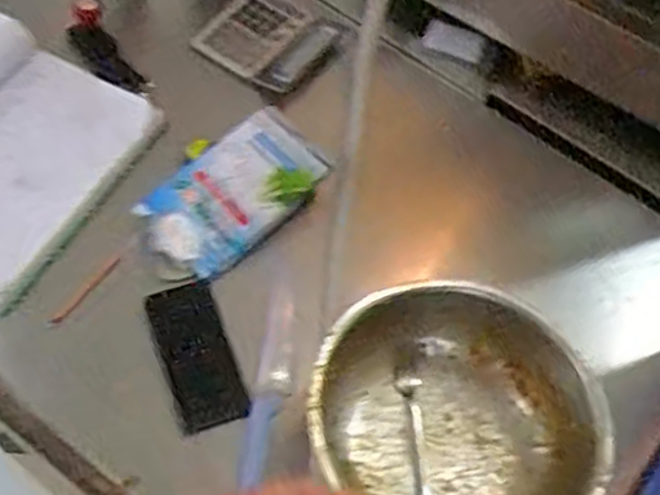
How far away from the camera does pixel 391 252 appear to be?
116.8 cm

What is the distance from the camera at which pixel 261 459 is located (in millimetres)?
817

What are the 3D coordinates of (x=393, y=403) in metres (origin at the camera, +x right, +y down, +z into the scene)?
(0.066, 0.163, 0.848)

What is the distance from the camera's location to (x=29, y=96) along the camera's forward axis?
3.197 ft

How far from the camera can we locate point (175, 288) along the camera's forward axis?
2.938 feet

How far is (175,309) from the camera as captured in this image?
0.889 meters

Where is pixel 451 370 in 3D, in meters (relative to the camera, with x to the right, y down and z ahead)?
(0.129, 0.131, 0.867)

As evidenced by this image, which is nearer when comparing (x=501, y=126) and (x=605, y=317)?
(x=605, y=317)

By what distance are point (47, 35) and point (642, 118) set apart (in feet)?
2.412

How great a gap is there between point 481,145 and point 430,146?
0.067 meters

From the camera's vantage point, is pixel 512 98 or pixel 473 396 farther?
pixel 512 98

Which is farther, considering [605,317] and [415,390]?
[605,317]

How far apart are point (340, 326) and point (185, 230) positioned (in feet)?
0.750

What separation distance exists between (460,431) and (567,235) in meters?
0.372

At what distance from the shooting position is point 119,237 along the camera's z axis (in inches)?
35.55

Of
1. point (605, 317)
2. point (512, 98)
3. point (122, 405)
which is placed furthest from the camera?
point (512, 98)

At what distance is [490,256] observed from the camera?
113.5cm

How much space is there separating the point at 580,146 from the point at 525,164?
74 millimetres

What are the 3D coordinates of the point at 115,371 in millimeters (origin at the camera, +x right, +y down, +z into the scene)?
(-227, 131, 855)

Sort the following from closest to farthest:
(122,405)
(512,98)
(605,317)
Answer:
(122,405) → (605,317) → (512,98)

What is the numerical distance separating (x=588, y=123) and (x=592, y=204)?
0.358 feet

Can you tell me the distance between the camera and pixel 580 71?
1022 mm

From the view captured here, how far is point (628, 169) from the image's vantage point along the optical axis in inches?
41.56
